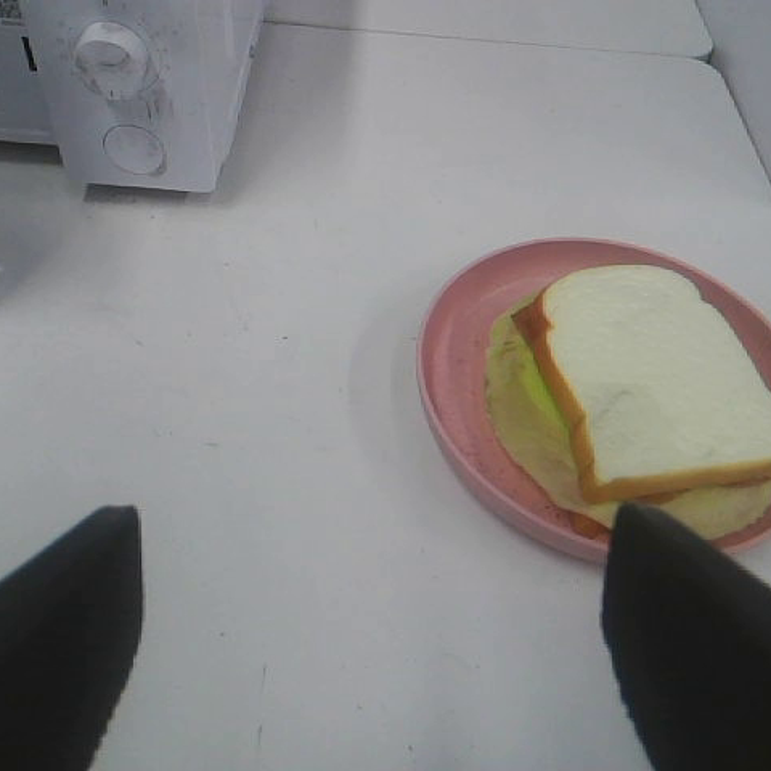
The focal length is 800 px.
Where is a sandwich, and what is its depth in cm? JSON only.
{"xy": [625, 392], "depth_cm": 38.7}
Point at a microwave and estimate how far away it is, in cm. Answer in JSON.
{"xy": [129, 84], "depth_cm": 43.5}
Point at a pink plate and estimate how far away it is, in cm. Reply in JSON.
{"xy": [511, 273], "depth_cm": 47.9}
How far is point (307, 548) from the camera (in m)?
0.380
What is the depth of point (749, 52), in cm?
63.9
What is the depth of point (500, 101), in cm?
63.1
